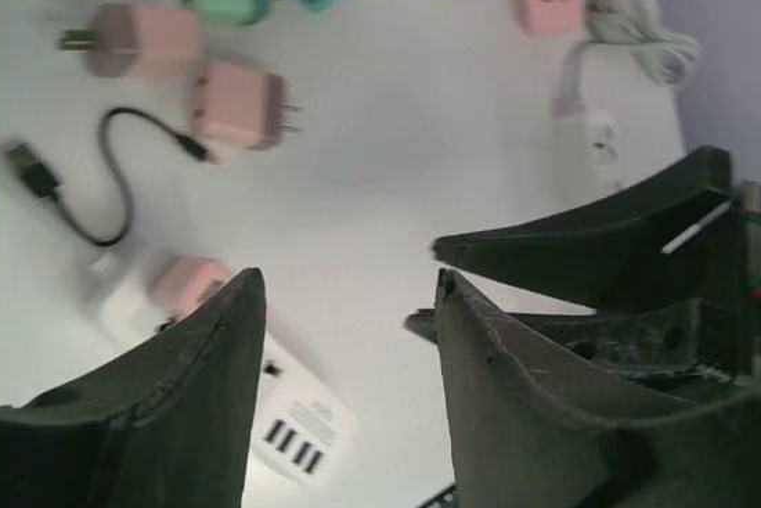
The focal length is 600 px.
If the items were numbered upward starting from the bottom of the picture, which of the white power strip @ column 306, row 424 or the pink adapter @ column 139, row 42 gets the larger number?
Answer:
the pink adapter
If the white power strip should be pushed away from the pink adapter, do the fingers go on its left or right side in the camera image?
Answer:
left
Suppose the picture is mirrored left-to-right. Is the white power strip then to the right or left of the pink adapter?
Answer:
left
